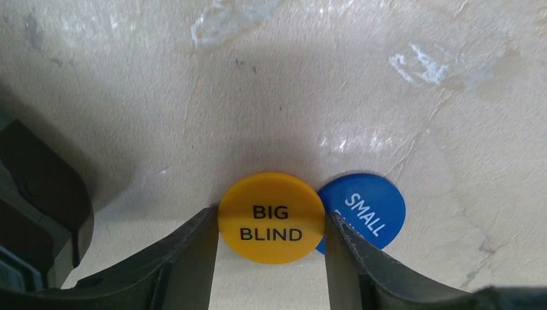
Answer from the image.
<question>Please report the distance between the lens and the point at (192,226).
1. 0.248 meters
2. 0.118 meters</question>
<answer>2</answer>
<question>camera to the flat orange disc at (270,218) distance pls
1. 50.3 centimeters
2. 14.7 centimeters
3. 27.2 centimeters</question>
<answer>2</answer>
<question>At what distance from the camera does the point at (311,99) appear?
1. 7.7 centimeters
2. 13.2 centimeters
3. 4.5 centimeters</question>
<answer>2</answer>
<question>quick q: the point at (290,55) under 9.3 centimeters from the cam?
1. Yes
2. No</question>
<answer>2</answer>
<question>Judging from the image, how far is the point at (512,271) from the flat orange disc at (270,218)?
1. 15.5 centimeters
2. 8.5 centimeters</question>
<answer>1</answer>
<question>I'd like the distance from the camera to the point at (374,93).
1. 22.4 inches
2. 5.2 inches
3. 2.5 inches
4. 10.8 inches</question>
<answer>2</answer>
